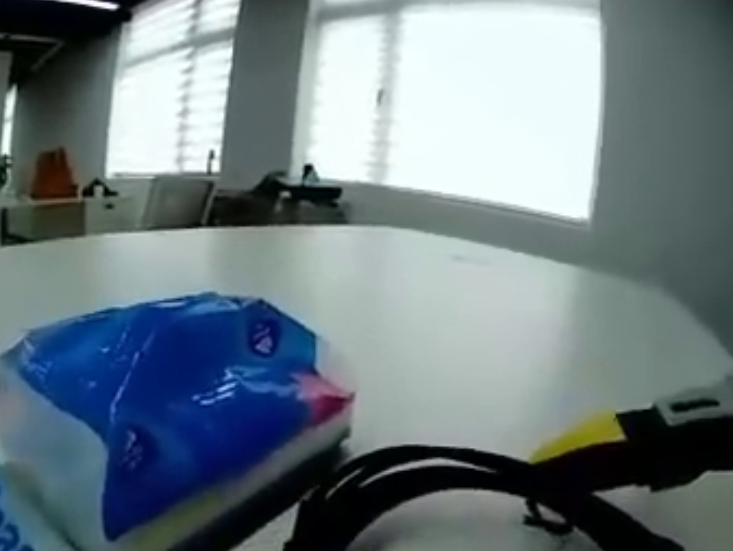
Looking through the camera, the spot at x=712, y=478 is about 0.21 m away.
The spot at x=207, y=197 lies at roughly 2.40 m from the camera.
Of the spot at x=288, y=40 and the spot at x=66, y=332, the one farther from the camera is the spot at x=288, y=40.
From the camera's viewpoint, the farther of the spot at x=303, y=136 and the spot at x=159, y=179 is the spot at x=303, y=136.
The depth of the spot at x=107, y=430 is 0.11 m.
